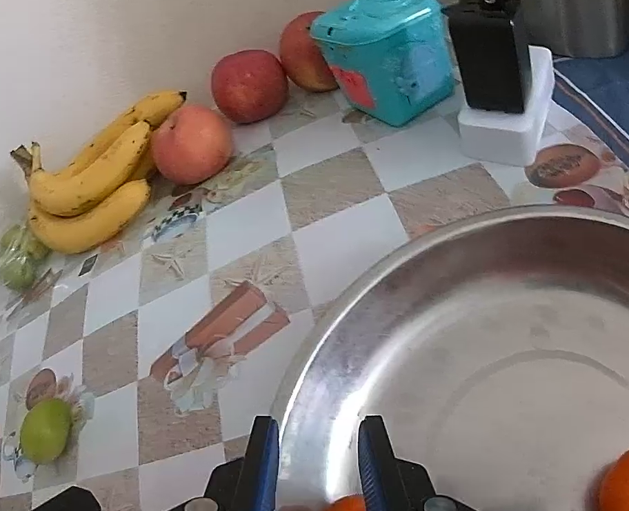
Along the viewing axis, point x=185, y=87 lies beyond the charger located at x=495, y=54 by 9 in.
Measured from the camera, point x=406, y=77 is 11 in away.
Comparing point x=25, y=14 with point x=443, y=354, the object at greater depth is point x=25, y=14.
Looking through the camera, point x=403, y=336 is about 8 in away.
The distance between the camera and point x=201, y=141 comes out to 13 in.
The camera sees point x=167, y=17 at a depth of 15 in.
